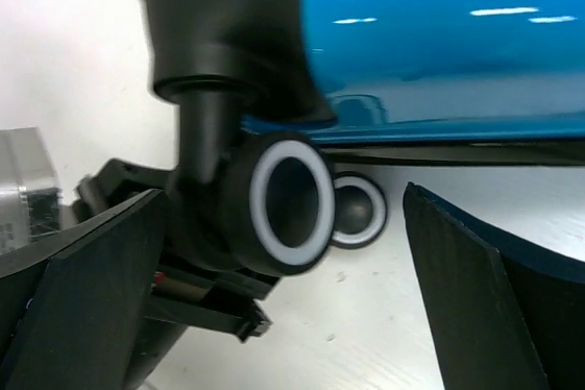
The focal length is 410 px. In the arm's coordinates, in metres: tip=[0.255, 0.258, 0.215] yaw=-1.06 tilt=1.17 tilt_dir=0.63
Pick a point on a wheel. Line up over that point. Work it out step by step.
Wheel: pixel (361, 220)
Spot straight below the gripper: (284, 196)
Gap right in the image ≈ 0.000 m
Gap up in the image ≈ 0.008 m (as if seen from straight overhead; perspective puts the point's pixel below the landing spot)
Image right, in the arm's axes = (cos(yaw), sin(yaw)) = (cos(-1.06), sin(-1.06)) = (0.489, -0.872)
Image up, in the arm's axes = (-sin(yaw), cos(yaw)) = (0.872, 0.489)
Move = gap right · image right + gap up · image up = 0.000 · (0.489, -0.872) + 0.008 · (0.872, 0.489) = (0.007, 0.004) m
Goal = tip + move = (0.255, 0.258) + (0.007, 0.004) = (0.262, 0.262) m
Distance to move = √(0.007² + 0.004²) = 0.008 m
Lined up already (within 0.02 m)? 0.008 < 0.02, so yes
